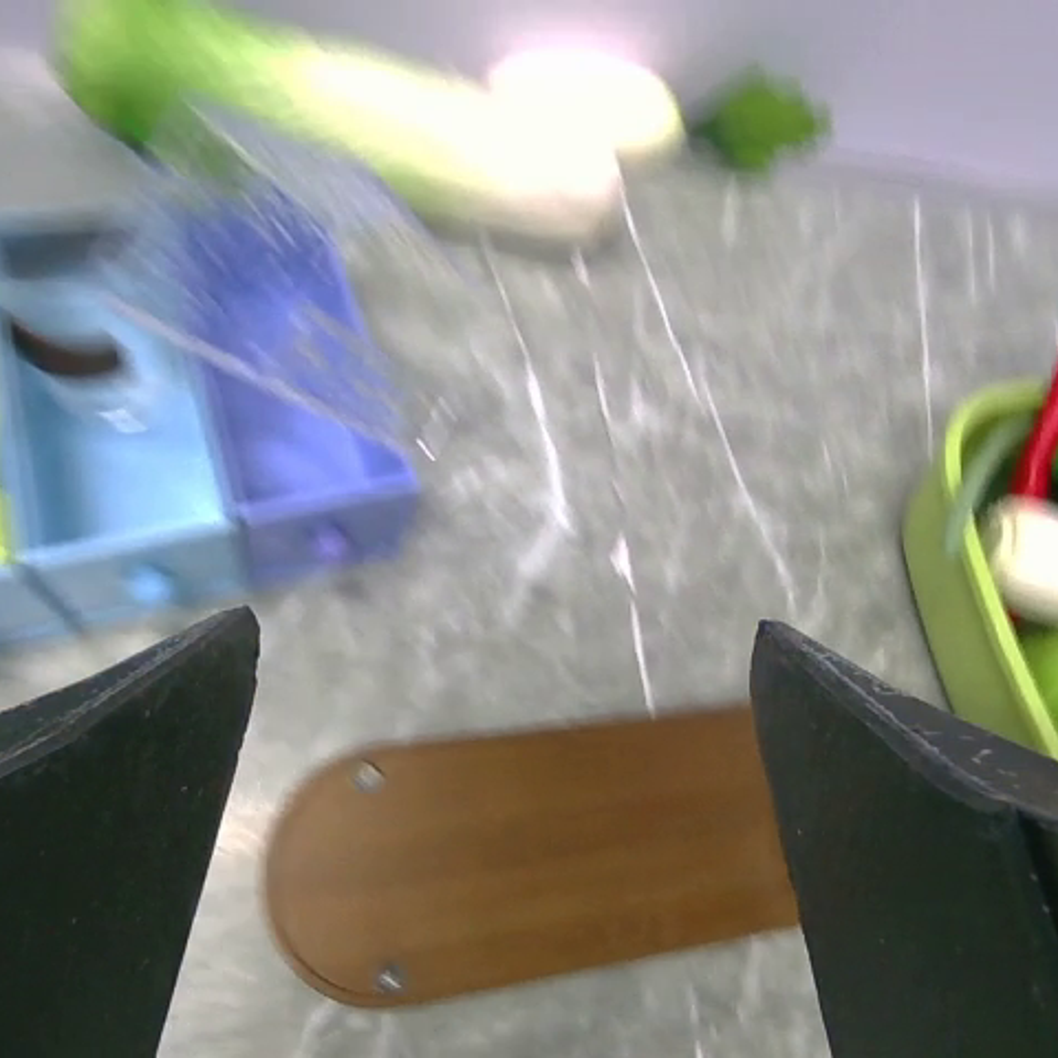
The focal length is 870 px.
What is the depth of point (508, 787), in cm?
37.0
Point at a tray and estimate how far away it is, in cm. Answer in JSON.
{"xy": [519, 869], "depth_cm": 35.8}
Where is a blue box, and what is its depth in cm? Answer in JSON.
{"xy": [122, 549], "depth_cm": 32.9}
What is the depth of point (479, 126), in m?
0.466
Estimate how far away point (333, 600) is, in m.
0.413
